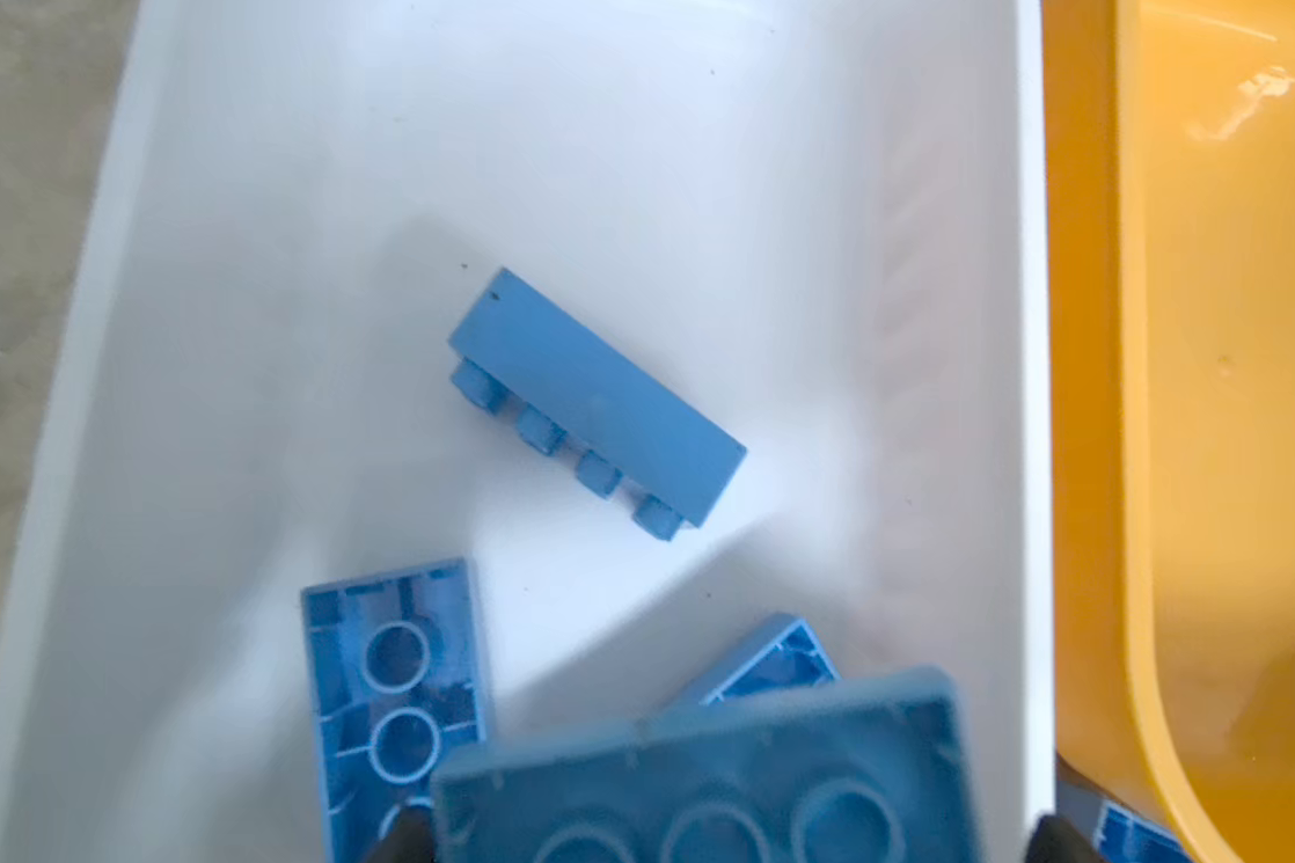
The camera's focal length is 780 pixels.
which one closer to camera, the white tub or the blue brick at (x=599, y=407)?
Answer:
the blue brick
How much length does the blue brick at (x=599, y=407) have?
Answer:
6.2 cm
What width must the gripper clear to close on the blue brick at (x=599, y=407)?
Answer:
2.1 cm
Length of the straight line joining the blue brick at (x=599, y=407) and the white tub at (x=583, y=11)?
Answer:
11.0 cm
